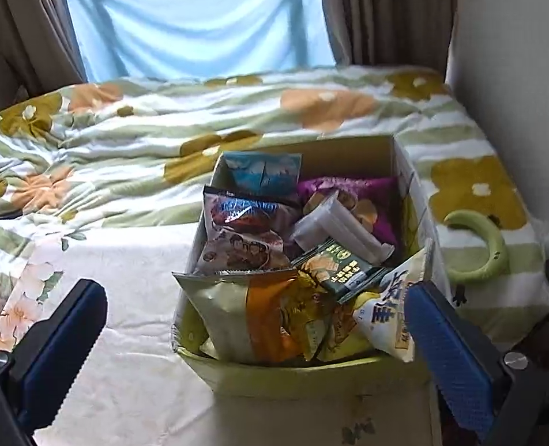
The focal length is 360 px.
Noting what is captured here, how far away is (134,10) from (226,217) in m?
1.47

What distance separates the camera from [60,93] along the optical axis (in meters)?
1.21

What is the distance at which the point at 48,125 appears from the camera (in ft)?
3.72

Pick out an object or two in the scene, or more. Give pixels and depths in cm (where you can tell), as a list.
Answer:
- yellow-orange chip bag (264,314): 27.6 cm
- white floral cloth (131,291): 49.2 cm
- green ring toy (480,245)
- green cracker packet (339,265): 32.5 cm
- white bag (391,309): 25.3 cm
- cardboard box (373,147): 47.7 cm

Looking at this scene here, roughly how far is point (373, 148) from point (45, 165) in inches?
44.87

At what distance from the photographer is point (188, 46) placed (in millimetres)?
1461

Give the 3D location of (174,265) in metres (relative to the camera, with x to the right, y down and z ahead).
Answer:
(-0.149, 0.066, 0.517)

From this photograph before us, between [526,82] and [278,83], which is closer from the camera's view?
[526,82]

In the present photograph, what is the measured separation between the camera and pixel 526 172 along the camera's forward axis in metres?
0.80

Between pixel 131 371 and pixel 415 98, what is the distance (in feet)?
3.57

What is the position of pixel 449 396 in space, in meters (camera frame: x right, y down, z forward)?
(0.054, 0.055, 0.090)

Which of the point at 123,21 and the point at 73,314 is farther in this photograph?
the point at 123,21

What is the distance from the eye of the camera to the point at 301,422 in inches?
13.46

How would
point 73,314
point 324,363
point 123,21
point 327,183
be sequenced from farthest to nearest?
point 123,21, point 327,183, point 324,363, point 73,314

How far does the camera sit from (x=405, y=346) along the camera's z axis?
23.4 centimetres

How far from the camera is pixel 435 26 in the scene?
1.17 meters

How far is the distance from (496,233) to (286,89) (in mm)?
784

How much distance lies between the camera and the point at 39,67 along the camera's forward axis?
130.2cm
